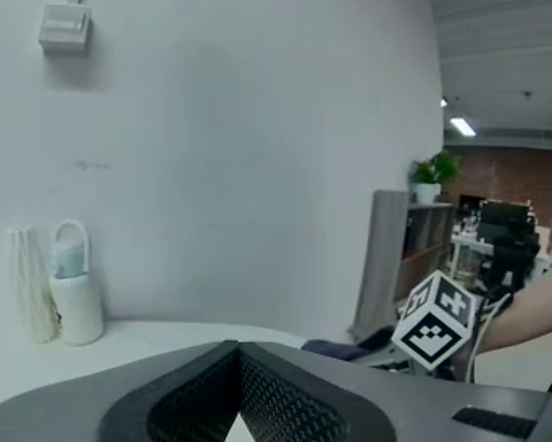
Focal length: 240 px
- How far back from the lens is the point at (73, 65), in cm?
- 31.6 cm
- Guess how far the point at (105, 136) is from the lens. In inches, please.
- 15.1 in
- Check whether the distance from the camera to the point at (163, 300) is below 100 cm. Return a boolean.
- true
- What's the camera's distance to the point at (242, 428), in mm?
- 247 mm
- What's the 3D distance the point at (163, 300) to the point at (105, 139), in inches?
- 14.9 in
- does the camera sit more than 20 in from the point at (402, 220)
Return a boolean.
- true
